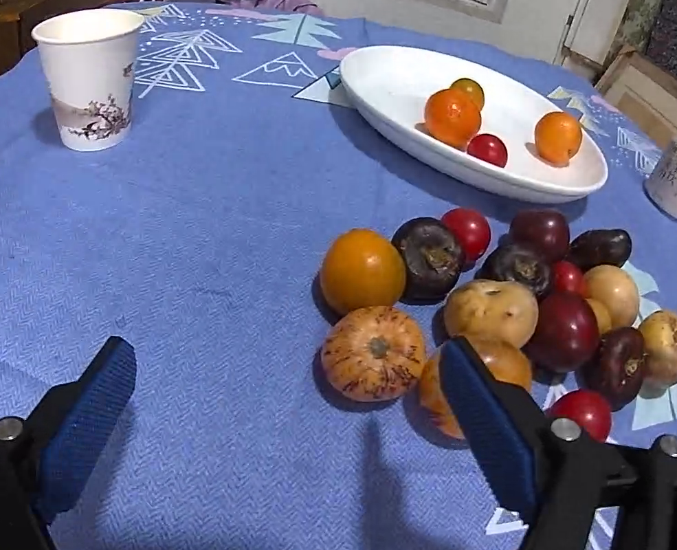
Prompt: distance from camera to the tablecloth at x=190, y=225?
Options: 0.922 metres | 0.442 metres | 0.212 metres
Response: 0.212 metres

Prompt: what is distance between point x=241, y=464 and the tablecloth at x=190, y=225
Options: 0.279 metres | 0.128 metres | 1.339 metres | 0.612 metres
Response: 0.128 metres

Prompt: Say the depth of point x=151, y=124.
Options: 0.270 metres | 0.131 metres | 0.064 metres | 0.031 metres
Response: 0.270 metres

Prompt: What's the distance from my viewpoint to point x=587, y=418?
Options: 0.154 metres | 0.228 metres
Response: 0.154 metres

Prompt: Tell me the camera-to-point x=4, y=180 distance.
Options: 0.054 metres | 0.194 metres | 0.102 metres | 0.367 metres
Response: 0.194 metres

